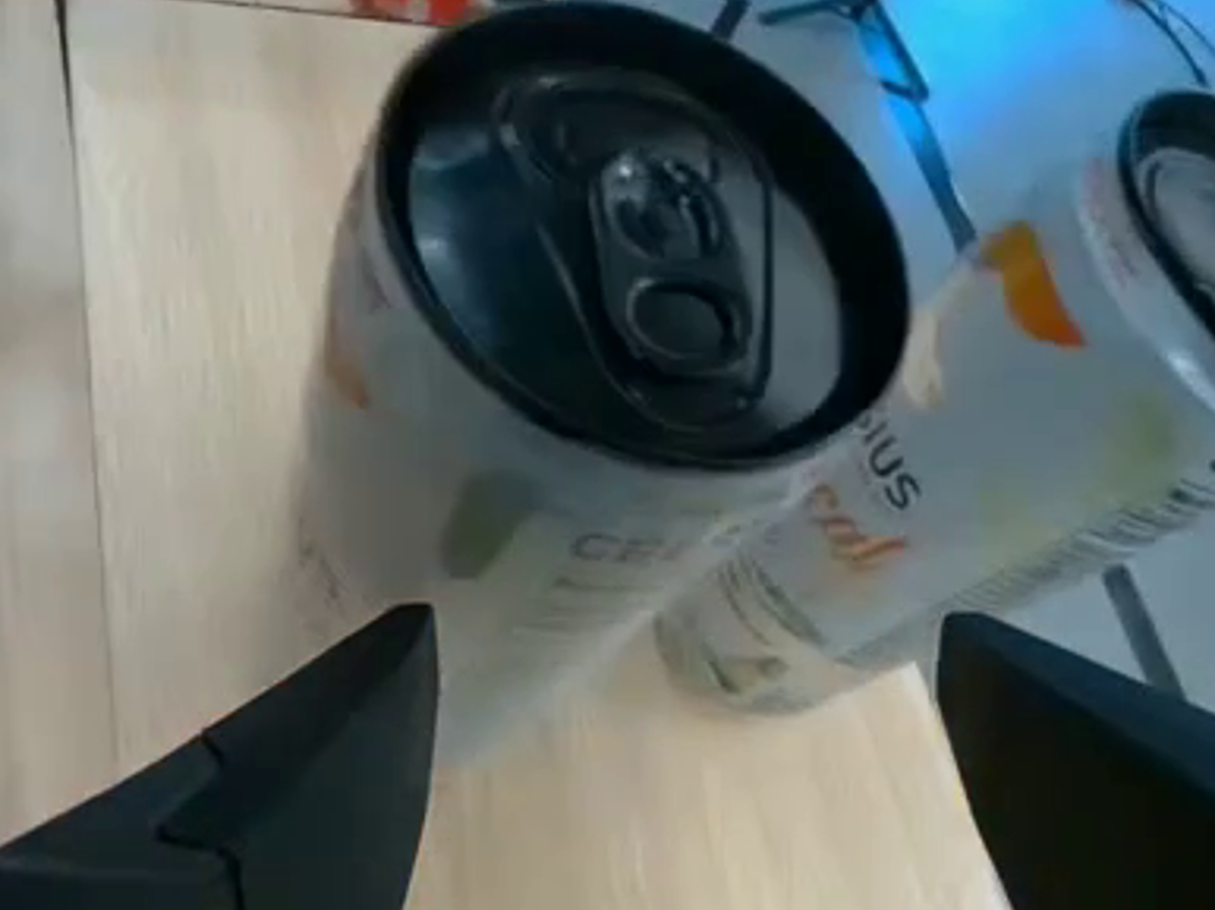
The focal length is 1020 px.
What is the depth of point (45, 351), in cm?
37.7
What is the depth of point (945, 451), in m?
0.158
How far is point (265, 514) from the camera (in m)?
0.230
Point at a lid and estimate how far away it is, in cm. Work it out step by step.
Pixel: (640, 231)
Edge pixels: (441, 38), (835, 432)
Span in pixels = √((835 − 441)² + (432 − 38)²) = 557 px
Physical span ≈ 5.3 cm
Distance = focal length × physical span ÷ span in pixels = 1020 × 5.3 ÷ 557 = 9.7 cm
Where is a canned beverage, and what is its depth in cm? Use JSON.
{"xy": [1178, 332], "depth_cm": 12.6}
